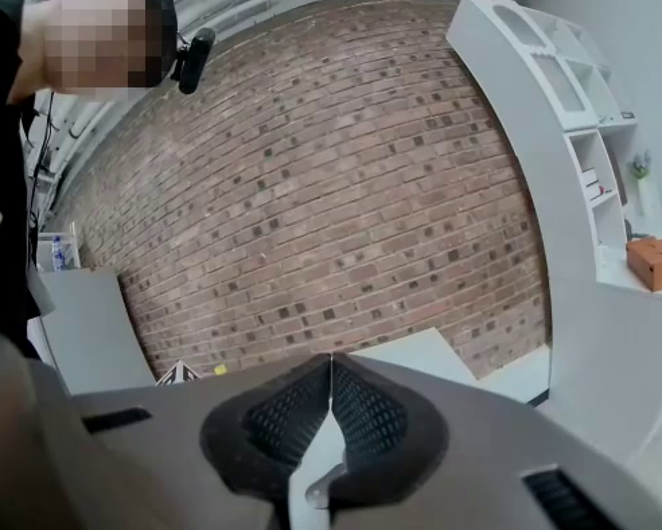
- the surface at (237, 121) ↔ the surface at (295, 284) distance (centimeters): 79.1
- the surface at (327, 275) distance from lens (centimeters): 78.4
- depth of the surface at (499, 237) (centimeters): 68.8
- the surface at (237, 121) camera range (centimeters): 76.9
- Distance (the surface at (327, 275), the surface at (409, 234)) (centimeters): 35.0
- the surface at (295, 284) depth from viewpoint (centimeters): 80.4
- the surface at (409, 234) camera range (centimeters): 73.2
